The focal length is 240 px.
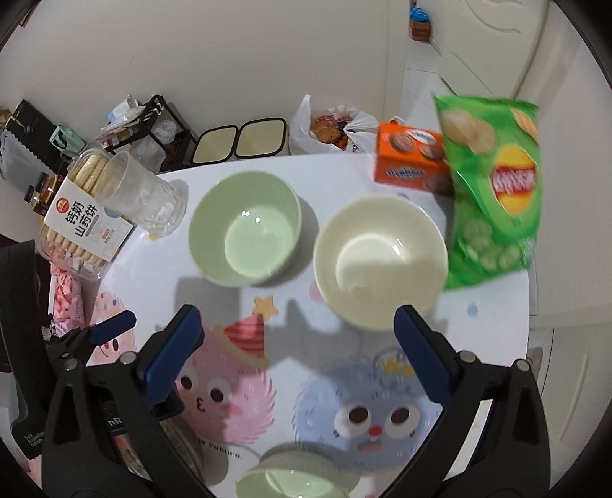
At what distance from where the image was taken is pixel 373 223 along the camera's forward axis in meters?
0.227

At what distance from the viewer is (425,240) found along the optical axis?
190 mm

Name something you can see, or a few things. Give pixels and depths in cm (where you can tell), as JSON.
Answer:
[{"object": "orange box", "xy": [409, 161], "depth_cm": 20.5}, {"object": "green chip bag", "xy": [493, 184], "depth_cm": 13.8}, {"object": "pale green bowl", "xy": [245, 228], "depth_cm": 27.9}, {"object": "cream bowl", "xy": [381, 261], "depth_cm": 23.5}, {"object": "small green bowl", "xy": [295, 479]}]

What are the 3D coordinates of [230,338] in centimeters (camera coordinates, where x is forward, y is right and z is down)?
(24.3, -7.4, 11.1)

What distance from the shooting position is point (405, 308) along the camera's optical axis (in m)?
0.098

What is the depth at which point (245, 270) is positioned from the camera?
0.264 m

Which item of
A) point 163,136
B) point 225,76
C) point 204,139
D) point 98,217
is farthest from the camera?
point 204,139

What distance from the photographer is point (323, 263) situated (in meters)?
0.202

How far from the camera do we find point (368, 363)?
0.679 ft

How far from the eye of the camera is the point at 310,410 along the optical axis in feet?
0.663

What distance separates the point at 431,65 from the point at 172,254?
212.4 cm

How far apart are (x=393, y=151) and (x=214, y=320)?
0.878 feet

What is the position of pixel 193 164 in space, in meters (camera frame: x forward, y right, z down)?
(0.954, -0.461, -0.340)

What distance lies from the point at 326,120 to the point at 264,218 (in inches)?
31.47

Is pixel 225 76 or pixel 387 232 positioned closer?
pixel 387 232

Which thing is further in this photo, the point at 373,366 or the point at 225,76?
the point at 225,76

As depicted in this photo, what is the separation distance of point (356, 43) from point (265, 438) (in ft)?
3.108

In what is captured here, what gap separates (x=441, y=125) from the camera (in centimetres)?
14.4
